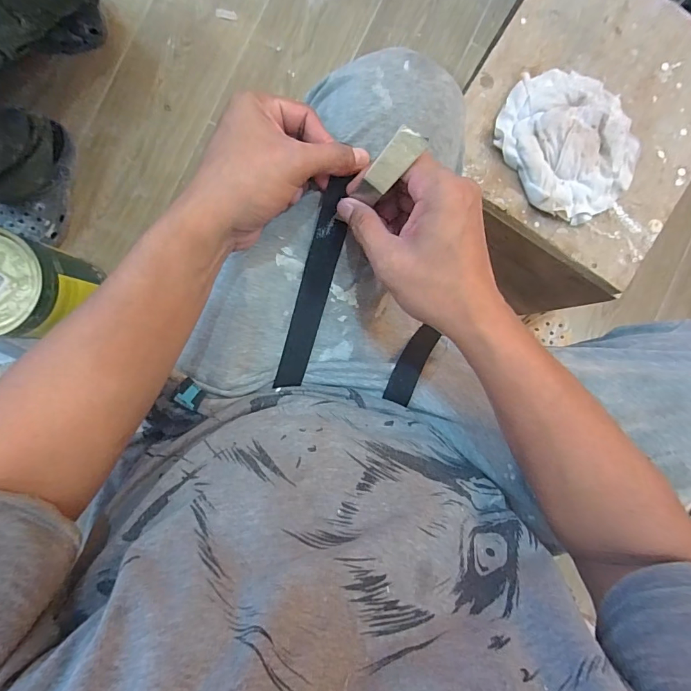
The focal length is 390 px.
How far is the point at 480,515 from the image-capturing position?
0.322m

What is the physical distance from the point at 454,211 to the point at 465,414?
200mm

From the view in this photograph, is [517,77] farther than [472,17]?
No

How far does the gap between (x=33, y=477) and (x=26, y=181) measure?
2.002ft

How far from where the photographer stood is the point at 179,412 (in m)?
0.331

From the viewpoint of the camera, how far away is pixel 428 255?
251mm

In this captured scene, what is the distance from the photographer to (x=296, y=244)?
321 mm

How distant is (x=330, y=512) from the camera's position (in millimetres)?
254

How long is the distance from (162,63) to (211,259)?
2.532ft

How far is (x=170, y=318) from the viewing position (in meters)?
0.265

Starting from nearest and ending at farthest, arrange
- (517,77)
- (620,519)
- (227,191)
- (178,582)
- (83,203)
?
1. (178,582)
2. (227,191)
3. (620,519)
4. (517,77)
5. (83,203)

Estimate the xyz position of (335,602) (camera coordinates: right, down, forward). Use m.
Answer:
(-0.005, 0.139, 0.212)

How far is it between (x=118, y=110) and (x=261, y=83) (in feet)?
0.943

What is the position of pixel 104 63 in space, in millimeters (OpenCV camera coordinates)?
(-473, -554, 771)

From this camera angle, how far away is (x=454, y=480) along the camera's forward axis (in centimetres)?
31.3

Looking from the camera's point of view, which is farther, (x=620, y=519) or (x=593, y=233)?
(x=593, y=233)

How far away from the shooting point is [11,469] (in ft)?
0.736

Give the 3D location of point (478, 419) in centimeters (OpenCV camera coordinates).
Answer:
(12.5, 6.9, 36.9)

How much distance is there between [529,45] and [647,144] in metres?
0.195

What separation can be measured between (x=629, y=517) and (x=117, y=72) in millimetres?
1052

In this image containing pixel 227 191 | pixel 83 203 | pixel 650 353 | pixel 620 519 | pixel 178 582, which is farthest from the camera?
pixel 83 203

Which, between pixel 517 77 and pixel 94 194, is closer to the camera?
pixel 517 77

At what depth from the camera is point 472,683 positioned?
19.2 cm
